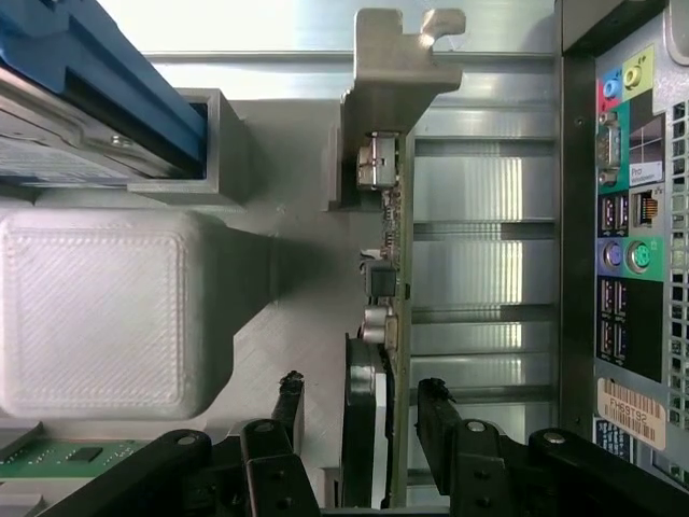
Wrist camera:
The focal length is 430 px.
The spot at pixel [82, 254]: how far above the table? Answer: 14.1cm
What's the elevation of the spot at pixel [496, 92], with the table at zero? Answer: 0.0cm
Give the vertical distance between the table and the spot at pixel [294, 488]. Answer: 11.9cm
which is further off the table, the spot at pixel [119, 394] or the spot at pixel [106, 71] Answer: the spot at pixel [119, 394]
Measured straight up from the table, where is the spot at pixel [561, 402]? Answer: 1.7cm
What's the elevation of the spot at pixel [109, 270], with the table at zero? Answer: 14.1cm
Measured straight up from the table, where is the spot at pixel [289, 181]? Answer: 0.0cm
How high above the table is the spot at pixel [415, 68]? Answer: 12.3cm
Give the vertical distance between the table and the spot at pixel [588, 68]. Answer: 1.9cm
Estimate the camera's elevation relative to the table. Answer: 19.6cm
